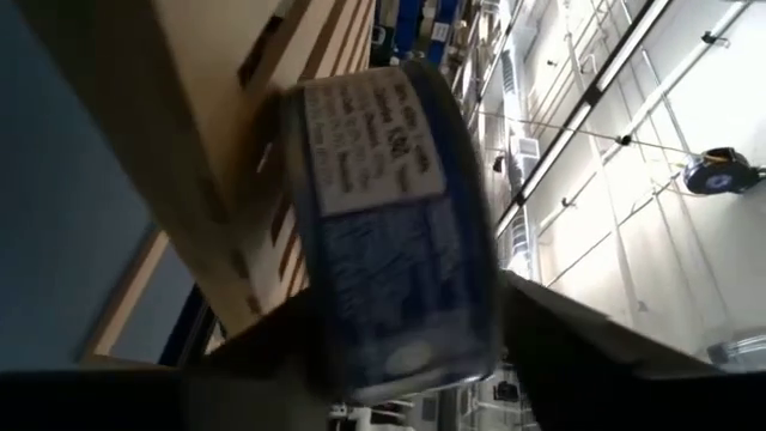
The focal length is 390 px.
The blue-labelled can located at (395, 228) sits 4.0 centimeters from the gripper's fingertips.
